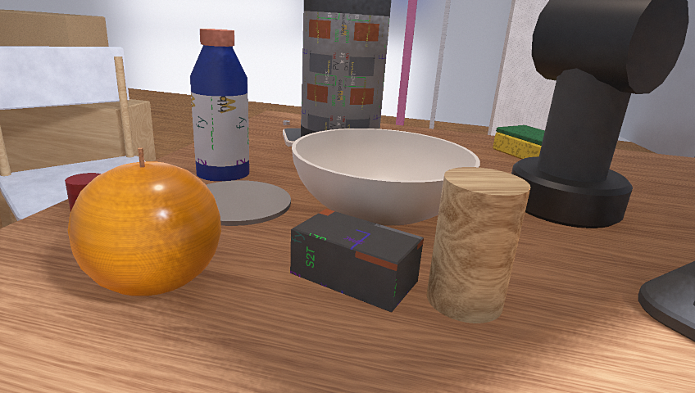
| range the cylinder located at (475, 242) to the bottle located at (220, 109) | 26.8 cm. |
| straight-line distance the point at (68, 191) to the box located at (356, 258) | 23.1 cm. |
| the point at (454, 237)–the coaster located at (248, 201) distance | 19.7 cm. |
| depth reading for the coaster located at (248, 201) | 37.4 cm. |
